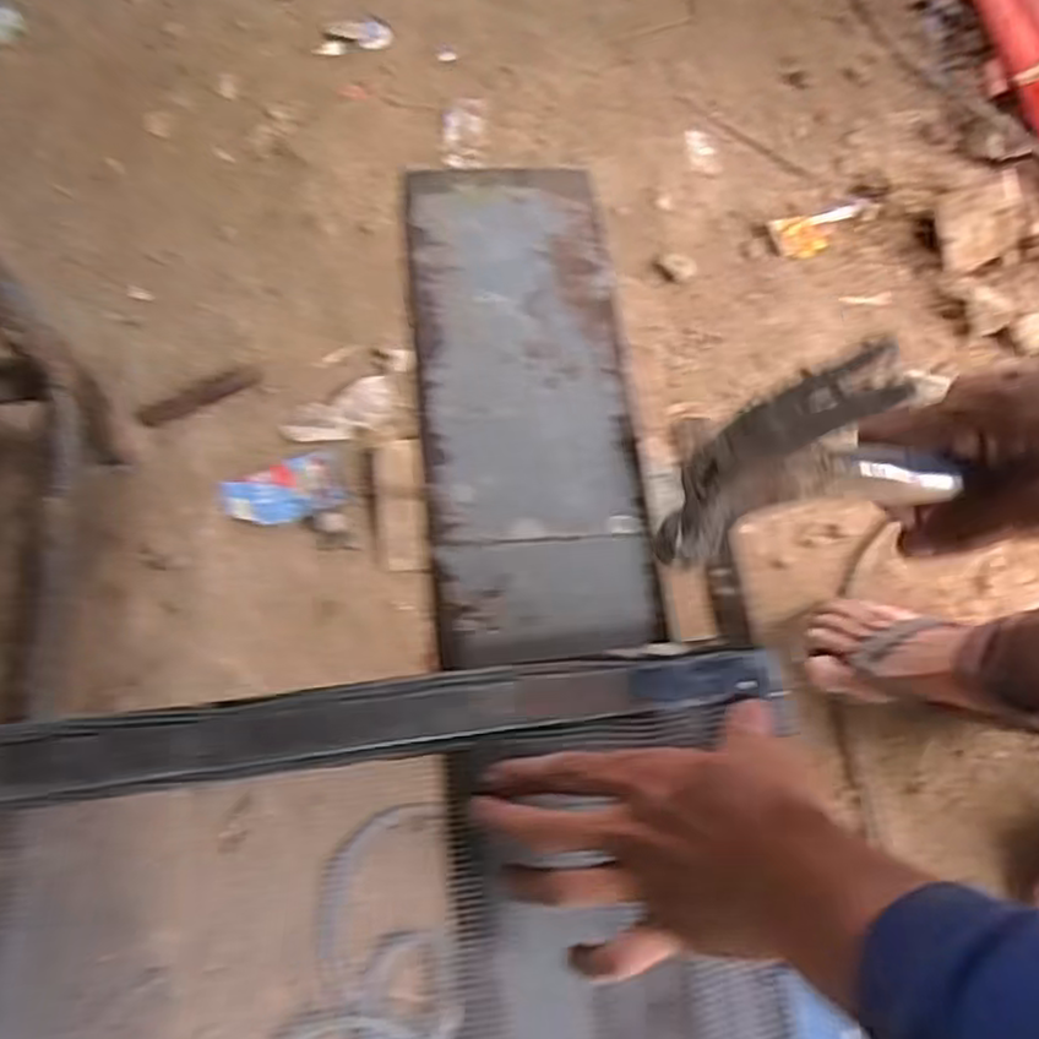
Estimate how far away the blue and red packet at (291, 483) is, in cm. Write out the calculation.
Edge pixels: (225, 512), (343, 475)
Physical size ≈ 14.4 cm
Size in pixels = √((343 - 225)² + (512 - 475)²) = 124 px
Focal length ≈ 850 px
Distance = focal length × physical size / size in pixels = 850 × 14.4 / 124 = 98.7 cm
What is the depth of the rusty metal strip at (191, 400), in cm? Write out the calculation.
Edge pixels: (139, 422), (257, 368)
Physical size ≈ 15.9 cm
Size in pixels = √((257 - 139)² + (422 - 368)²) = 130 px
Distance = focal length × physical size / size in pixels = 850 × 15.9 / 130 = 104.0 cm
